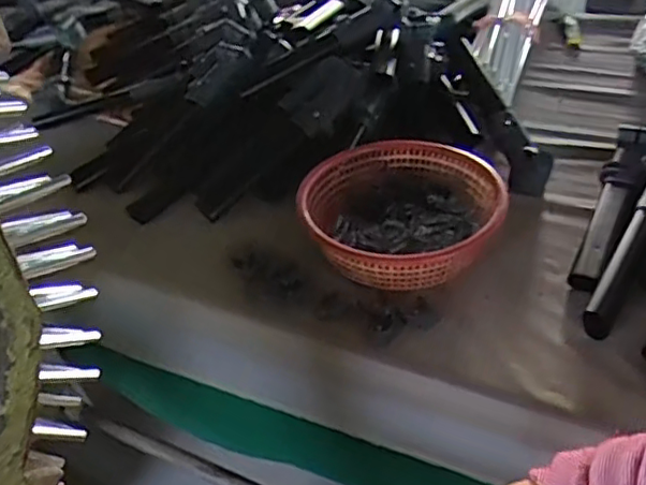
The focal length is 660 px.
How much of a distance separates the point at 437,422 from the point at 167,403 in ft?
1.78

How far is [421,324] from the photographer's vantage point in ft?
2.89

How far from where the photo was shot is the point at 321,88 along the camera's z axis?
115.2cm

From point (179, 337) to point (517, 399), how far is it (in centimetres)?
53.1

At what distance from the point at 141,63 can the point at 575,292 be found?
4.728 ft

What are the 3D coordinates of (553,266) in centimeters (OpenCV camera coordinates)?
(34.1, 3.6, 97.2)

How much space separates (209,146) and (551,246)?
60.9cm

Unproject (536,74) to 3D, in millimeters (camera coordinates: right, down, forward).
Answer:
(485, -383, 1495)

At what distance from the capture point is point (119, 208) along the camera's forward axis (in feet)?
3.77

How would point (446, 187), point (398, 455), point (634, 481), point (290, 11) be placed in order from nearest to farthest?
point (634, 481) < point (398, 455) < point (446, 187) < point (290, 11)

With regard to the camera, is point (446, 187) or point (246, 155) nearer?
point (446, 187)

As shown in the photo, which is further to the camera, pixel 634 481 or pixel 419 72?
pixel 419 72

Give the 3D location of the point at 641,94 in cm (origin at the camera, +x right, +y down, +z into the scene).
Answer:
(65.7, -30.4, 135.3)

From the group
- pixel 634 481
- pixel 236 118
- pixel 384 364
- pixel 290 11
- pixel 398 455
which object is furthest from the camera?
pixel 290 11

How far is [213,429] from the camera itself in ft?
3.79

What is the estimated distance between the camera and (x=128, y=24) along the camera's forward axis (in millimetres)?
1872

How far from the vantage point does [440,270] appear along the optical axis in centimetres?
89.2

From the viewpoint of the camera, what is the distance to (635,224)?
0.94 meters

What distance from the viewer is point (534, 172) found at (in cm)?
115.6

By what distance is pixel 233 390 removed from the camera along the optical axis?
3.469 feet

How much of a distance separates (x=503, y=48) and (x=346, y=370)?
1.02 m

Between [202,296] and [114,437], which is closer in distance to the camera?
[202,296]

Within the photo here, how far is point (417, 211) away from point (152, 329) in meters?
0.47
